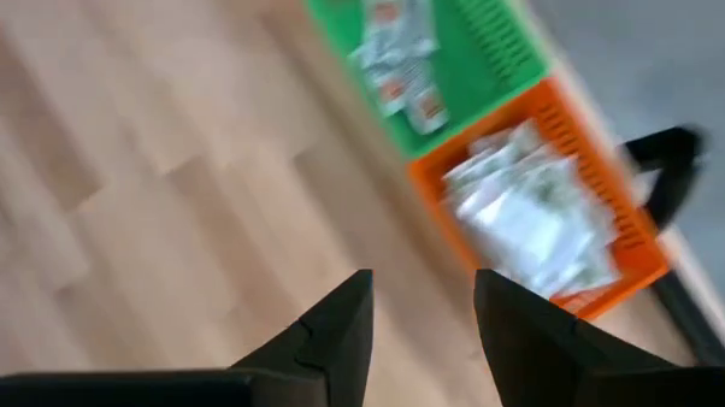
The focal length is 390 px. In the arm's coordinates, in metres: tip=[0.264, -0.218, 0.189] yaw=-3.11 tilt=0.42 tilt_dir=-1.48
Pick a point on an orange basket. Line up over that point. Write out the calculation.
Orange basket: pixel (538, 104)
Going straight down, the gripper lands at: (412, 255)
Error right in the picture ≈ 0.086 m
Error up in the picture ≈ 0.105 m
Picture right, in the arm's axes = (cos(yaw), sin(yaw)) = (cos(-3.11), sin(-3.11)) = (-1.000, -0.032)
Picture up, in the arm's axes = (-sin(yaw), cos(yaw)) = (0.032, -1.000)
Move = error right × picture right + error up × picture up = 0.086 × (-1.000, -0.032) + 0.105 × (0.032, -1.000) = (-0.083, -0.108) m
Target = tip + move = (0.264, -0.218) + (-0.083, -0.108) = (0.181, -0.326) m
Length of the move = √((-0.083)² + (-0.108)²) = 0.136 m
Already lined up (within 0.02 m)? 0.136 ≥ 0.02, so no
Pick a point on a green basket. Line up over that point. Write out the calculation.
Green basket: pixel (485, 60)
Going straight down, the gripper lands at: (412, 255)
Error right in the picture ≈ 0.056 m
Error up in the picture ≈ 0.149 m
Picture right, in the arm's axes = (cos(yaw), sin(yaw)) = (cos(-3.11), sin(-3.11)) = (-1.000, -0.032)
Picture up, in the arm's axes = (-sin(yaw), cos(yaw)) = (0.032, -1.000)
Move = error right × picture right + error up × picture up = 0.056 × (-1.000, -0.032) + 0.149 × (0.032, -1.000) = (-0.051, -0.151) m
Target = tip + move = (0.264, -0.218) + (-0.051, -0.151) = (0.213, -0.369) m
Length of the move = √((-0.051)² + (-0.151)²) = 0.159 m
Already lined up (within 0.02 m)? 0.159 ≥ 0.02, so no
